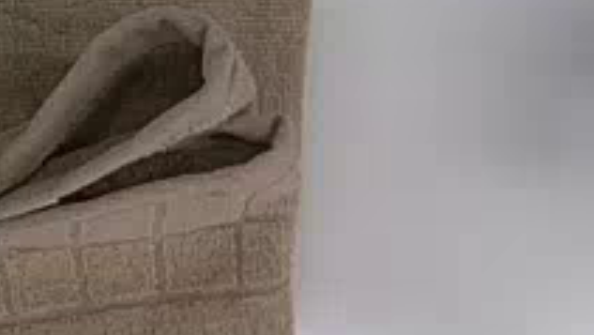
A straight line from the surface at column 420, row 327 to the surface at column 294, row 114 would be 0.162 metres long.
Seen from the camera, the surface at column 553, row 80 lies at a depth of 0.345 metres.
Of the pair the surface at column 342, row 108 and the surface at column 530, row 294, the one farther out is the surface at column 530, row 294.
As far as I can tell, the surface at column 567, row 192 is 0.374 metres from the camera.
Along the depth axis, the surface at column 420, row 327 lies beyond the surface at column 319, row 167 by 0.058 metres.
